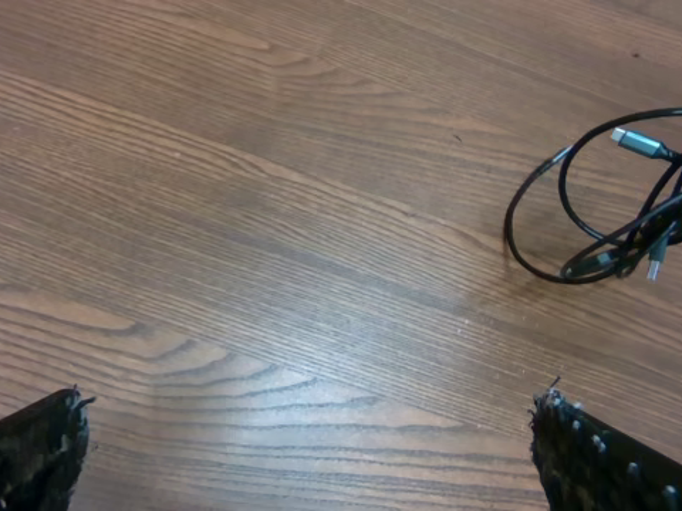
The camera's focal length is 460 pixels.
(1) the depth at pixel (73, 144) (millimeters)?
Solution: 354 mm
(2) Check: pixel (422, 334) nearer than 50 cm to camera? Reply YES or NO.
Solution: YES
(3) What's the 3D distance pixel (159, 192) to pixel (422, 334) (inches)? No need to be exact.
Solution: 9 in
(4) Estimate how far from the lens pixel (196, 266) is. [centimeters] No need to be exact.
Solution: 35 cm
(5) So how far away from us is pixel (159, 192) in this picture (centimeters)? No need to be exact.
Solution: 36 cm
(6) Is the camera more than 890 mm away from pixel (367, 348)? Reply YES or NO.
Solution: NO
